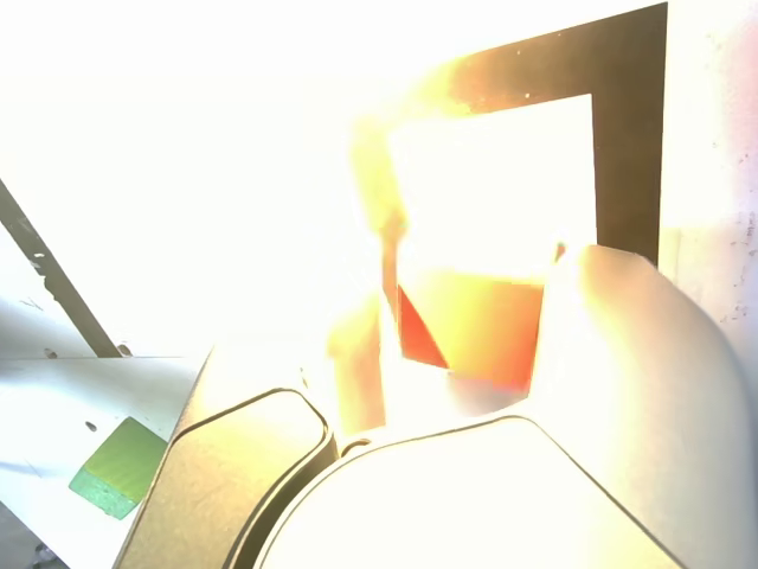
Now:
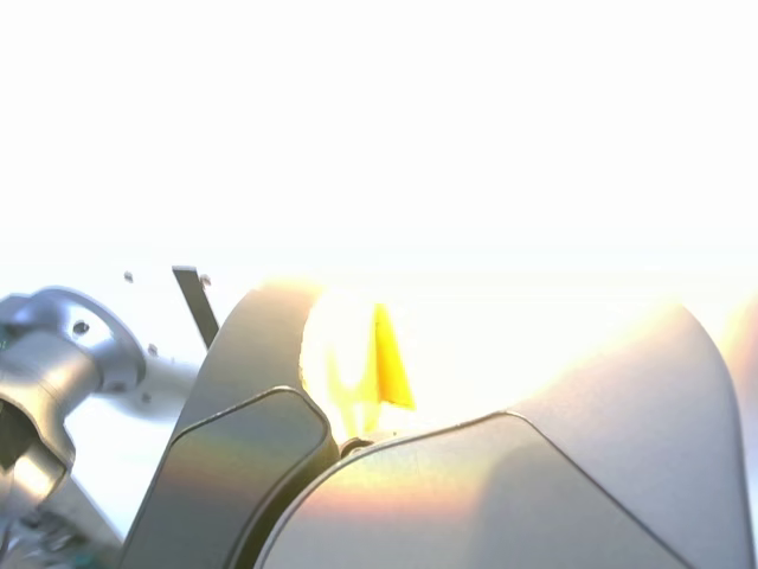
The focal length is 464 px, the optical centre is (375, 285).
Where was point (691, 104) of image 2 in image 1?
out of view
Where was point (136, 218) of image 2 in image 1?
out of view
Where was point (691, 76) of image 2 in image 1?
out of view
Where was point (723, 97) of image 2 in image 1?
out of view
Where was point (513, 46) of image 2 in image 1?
out of view
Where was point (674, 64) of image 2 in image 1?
out of view
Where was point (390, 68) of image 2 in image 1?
out of view
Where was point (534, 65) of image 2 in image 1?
out of view
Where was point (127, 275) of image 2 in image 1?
out of view
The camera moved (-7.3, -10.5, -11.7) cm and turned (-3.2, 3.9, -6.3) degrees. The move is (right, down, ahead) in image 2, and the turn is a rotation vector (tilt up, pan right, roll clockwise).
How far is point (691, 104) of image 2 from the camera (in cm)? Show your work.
In image 1: out of view, so can't triangulate
Estimated depth: about 17.0 cm
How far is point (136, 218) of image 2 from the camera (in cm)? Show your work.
In image 1: out of view, so can't triangulate
Estimated depth: about 28.5 cm
